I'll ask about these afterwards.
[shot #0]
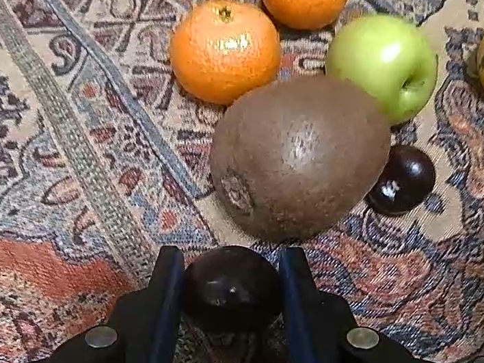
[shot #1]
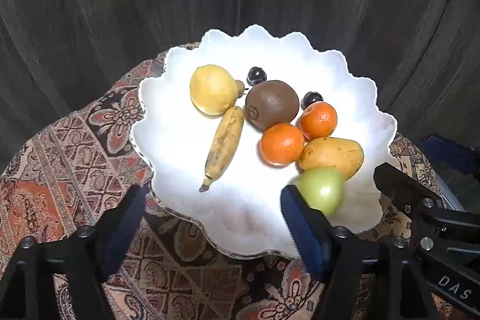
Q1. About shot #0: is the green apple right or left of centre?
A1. Right

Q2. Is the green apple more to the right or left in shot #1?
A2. Right

